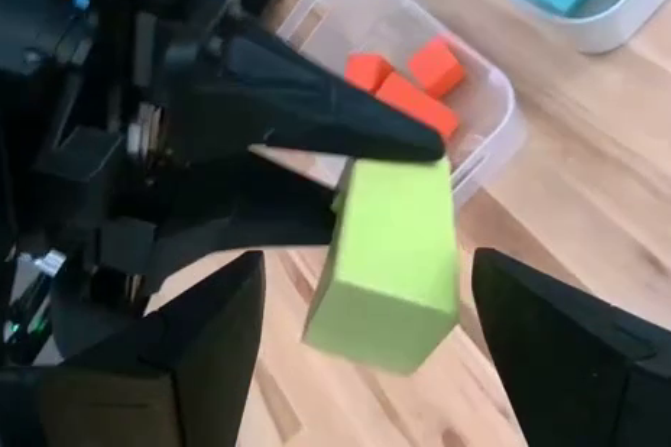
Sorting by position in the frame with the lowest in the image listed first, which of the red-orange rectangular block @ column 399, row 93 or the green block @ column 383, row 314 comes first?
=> the green block
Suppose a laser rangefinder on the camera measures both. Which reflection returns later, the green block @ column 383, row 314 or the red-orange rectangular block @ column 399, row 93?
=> the red-orange rectangular block
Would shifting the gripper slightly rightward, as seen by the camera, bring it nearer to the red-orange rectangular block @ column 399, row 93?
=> yes
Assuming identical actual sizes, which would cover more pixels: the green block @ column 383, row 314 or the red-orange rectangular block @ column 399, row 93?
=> the green block
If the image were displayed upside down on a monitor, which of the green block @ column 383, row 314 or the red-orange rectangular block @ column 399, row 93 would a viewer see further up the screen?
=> the green block
